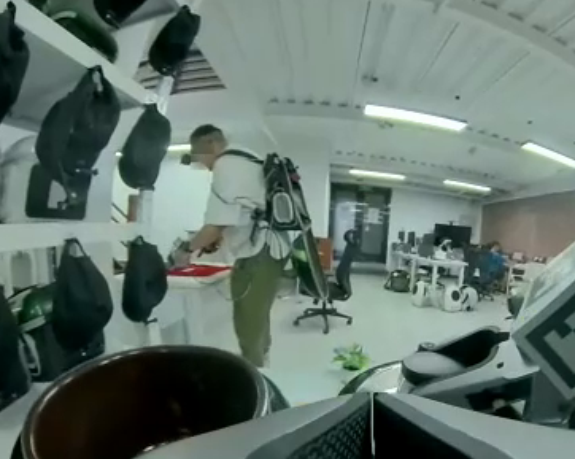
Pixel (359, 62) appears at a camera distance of 229 centimetres.
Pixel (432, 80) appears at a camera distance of 219 centimetres.
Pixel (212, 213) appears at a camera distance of 130 centimetres.
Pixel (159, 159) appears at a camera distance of 77 centimetres.
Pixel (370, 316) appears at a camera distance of 279 centimetres.
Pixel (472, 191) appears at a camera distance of 424 centimetres.
